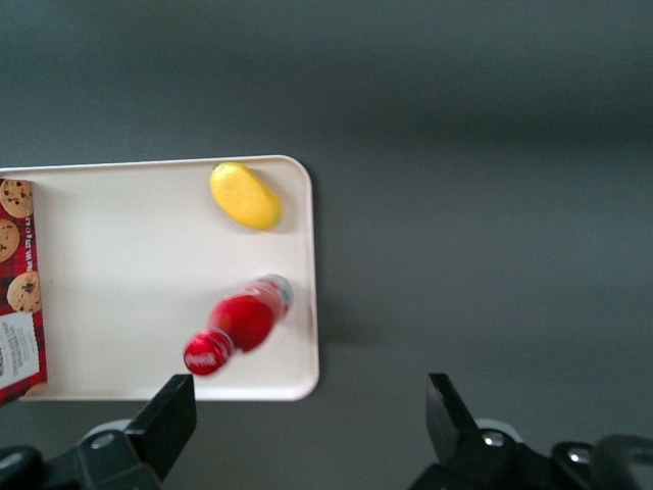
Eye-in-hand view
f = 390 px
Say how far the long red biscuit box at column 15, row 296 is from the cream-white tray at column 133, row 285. 11.6 centimeters
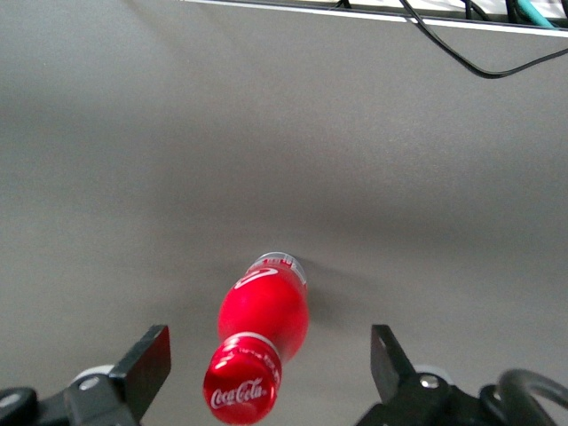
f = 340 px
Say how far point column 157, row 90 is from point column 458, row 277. 31.5 centimeters
